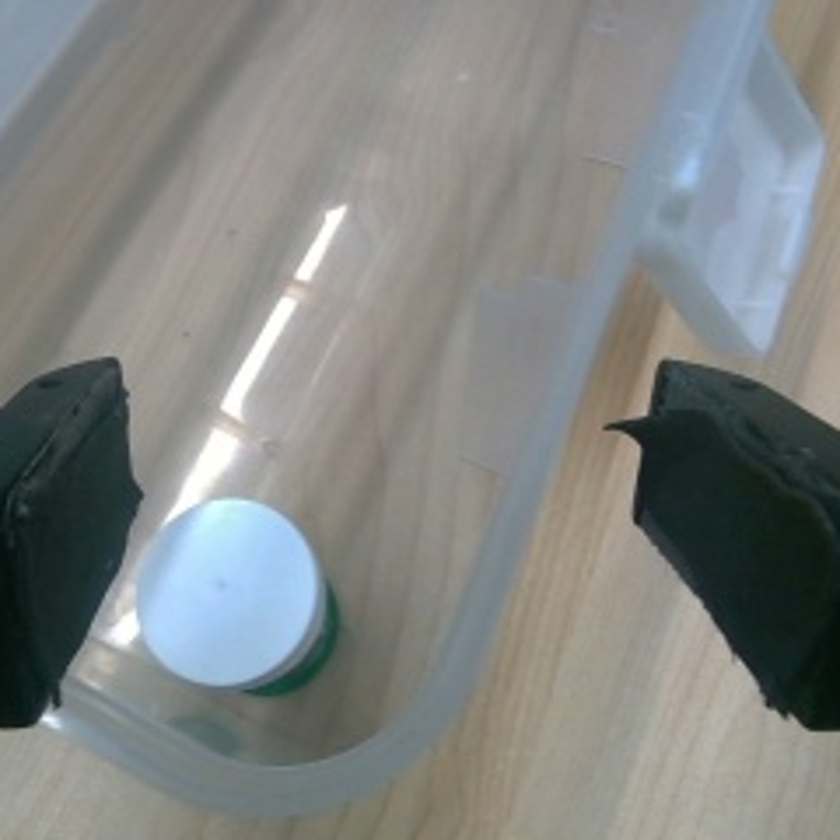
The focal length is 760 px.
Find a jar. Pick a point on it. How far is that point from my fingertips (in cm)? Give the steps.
Where the fingertips would meet: pixel (397, 434), depth ≈ 11.2 cm
Jar: pixel (236, 596), depth ≈ 16.3 cm
Forward = object depth - fingertip depth = 16.3 - 11.2 = 5.1 cm
Right of the fingertips ≈ -3.0 cm
Down from the fingertips ≈ 3.6 cm
Total distance = √(forward² + right² + down²) = √(5.1² + (-3.0)² + 3.6²) = 6.9 cm
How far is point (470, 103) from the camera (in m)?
0.281
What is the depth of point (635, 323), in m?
0.240
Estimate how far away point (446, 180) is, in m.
0.269
